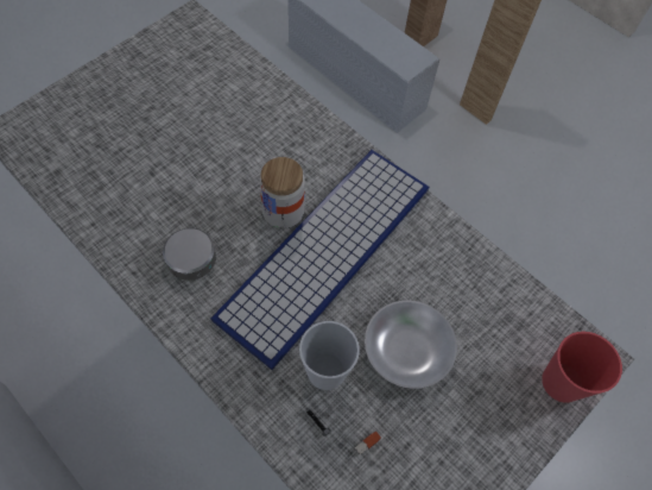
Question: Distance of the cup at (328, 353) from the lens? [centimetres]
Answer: 98.8

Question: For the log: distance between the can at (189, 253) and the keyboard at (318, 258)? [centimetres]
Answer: 21.4

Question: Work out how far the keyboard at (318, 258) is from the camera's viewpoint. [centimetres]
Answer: 105.4

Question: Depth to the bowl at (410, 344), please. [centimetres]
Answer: 100.3

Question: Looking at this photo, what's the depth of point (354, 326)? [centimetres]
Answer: 101.8

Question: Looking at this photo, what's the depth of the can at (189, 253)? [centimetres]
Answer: 102.9

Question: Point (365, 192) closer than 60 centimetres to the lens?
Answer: no

